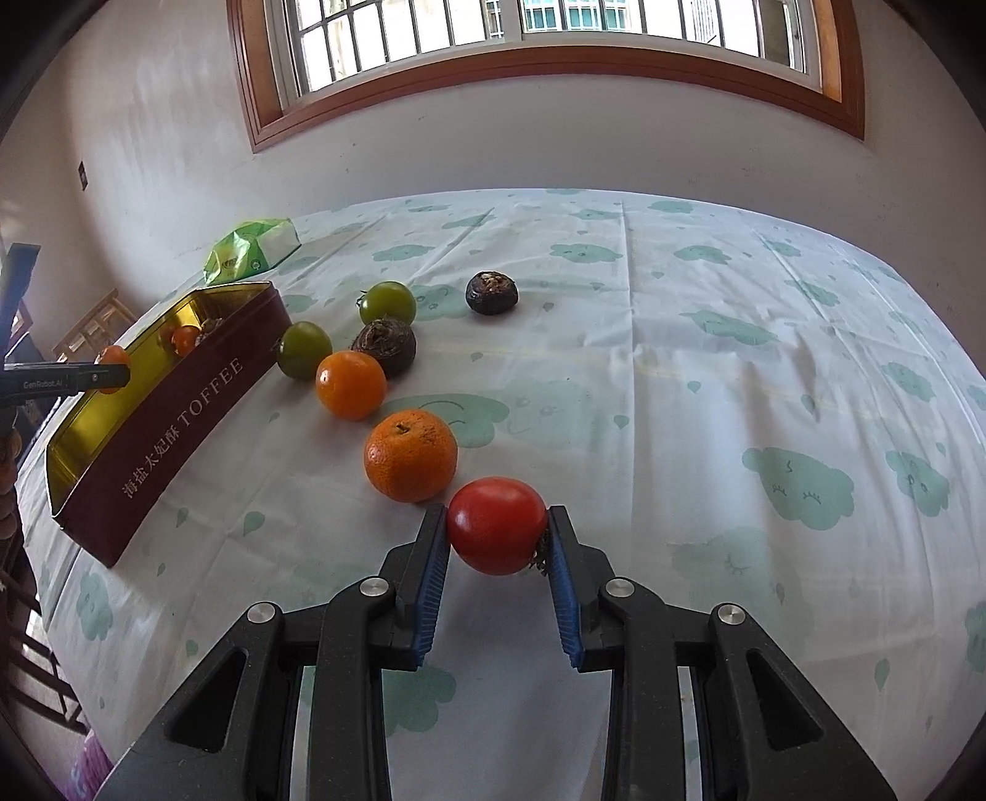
- Does a 4 centimeters opening suffice to grasp the smooth red tomato across its width?
1. Yes 2. No
- 1. Yes
- How much distance lies between the creased tablecloth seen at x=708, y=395 and the smooth red tomato seen at x=497, y=525, point to point?
1. 3.4 centimeters 2. 6.9 centimeters 3. 13.8 centimeters
- 3. 13.8 centimeters
- In this picture, how far from the camera is the creased tablecloth?
1. 17.5 centimeters 2. 4.9 centimeters 3. 7.5 centimeters 4. 11.4 centimeters
- 1. 17.5 centimeters
- Need depth of the smooth red tomato from the camera.
1. 46.0 centimeters 2. 4.9 centimeters 3. 10.3 centimeters 4. 21.8 centimeters
- 3. 10.3 centimeters
